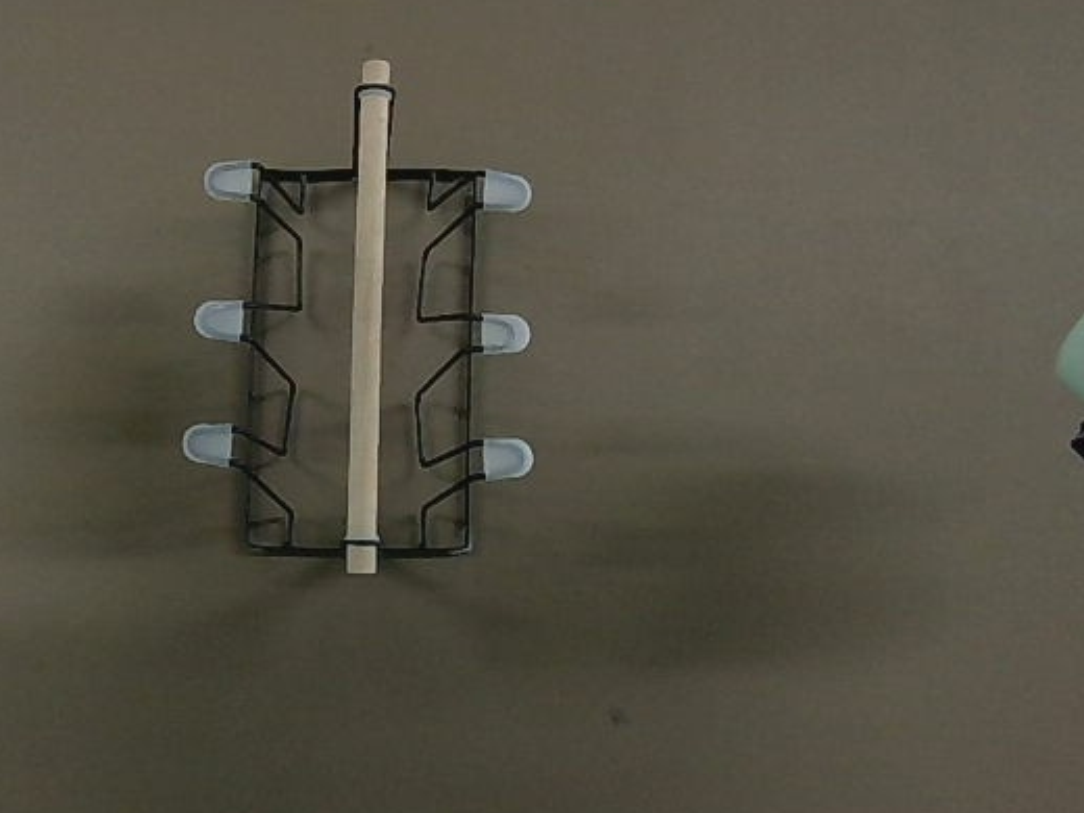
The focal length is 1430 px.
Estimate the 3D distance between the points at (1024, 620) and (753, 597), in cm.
16.0
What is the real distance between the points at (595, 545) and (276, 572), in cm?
19.0
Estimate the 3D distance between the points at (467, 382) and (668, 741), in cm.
24.0
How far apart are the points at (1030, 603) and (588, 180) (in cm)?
36.1
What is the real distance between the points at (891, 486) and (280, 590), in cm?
36.8
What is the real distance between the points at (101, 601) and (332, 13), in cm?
38.4
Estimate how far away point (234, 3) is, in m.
0.88
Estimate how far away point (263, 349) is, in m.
0.85
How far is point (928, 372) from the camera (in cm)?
85.3
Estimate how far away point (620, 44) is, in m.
0.88
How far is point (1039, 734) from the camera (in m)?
0.84
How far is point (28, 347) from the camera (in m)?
0.86
